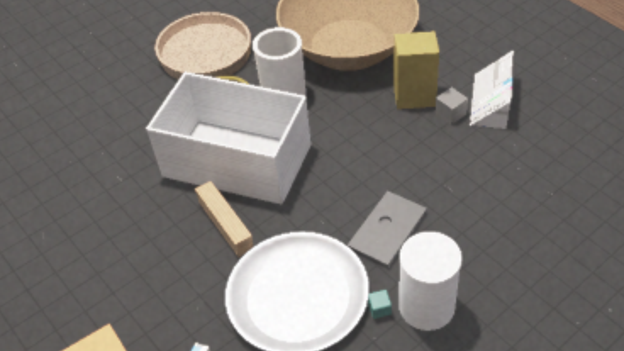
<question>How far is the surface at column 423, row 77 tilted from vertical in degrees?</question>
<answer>0</answer>
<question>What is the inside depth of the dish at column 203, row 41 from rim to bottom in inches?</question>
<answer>0.6</answer>
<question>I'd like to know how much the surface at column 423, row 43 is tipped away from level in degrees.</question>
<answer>0</answer>
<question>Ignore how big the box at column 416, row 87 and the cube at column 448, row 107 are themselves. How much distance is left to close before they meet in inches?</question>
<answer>0.3</answer>
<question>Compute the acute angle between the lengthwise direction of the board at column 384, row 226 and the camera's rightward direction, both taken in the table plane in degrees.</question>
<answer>57</answer>
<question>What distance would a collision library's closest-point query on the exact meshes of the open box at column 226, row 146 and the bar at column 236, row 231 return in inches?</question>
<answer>0.3</answer>
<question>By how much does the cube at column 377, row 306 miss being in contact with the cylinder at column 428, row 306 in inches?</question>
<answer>0.4</answer>
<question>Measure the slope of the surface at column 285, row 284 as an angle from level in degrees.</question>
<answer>0</answer>
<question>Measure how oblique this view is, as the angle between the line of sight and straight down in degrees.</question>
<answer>41</answer>
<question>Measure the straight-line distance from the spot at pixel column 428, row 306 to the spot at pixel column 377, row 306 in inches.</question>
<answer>2.2</answer>
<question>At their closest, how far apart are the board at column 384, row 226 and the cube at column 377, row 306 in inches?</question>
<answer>1.4</answer>
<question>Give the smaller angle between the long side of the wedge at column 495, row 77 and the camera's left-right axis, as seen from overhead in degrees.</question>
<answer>78</answer>
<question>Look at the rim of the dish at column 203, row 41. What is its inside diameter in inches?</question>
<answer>4.6</answer>
